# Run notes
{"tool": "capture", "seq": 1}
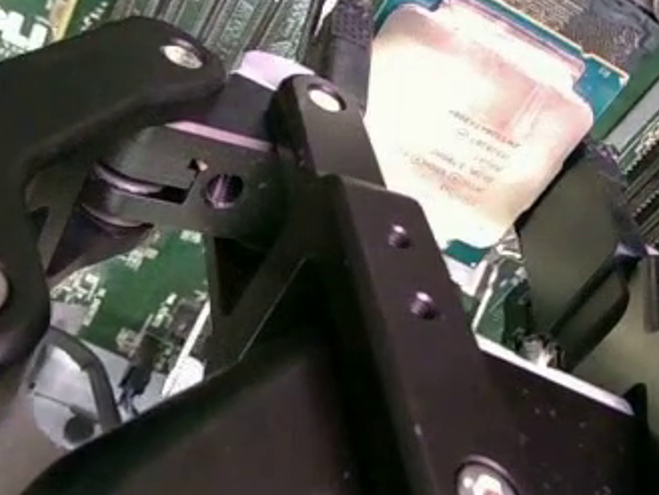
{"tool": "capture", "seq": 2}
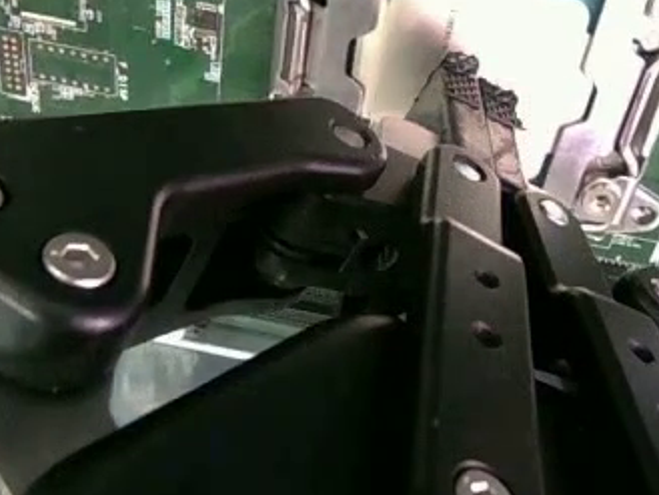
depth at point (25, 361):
72 mm.
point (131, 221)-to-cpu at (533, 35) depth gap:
69 mm.
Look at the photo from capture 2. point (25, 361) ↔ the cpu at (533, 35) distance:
114 mm.
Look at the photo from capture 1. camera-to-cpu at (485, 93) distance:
138 mm.
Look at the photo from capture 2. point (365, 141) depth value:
117 mm.
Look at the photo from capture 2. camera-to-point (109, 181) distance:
85 mm.
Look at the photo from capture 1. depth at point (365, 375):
71 mm.
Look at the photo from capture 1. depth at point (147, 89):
95 mm.
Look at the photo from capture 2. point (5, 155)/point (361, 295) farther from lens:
Point (361, 295).
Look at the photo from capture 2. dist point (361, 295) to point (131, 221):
39 mm.
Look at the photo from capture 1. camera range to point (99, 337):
249 mm.
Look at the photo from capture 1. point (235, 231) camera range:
110 mm.
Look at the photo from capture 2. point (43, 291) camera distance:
70 mm.
